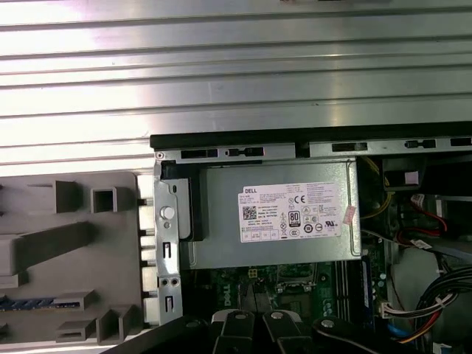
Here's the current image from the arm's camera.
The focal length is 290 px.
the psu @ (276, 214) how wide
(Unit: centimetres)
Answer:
9.0 cm
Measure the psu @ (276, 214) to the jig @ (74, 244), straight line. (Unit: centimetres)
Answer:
25.8 cm
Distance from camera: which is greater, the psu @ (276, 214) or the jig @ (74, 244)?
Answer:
the jig
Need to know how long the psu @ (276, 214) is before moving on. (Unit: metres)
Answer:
0.151 m
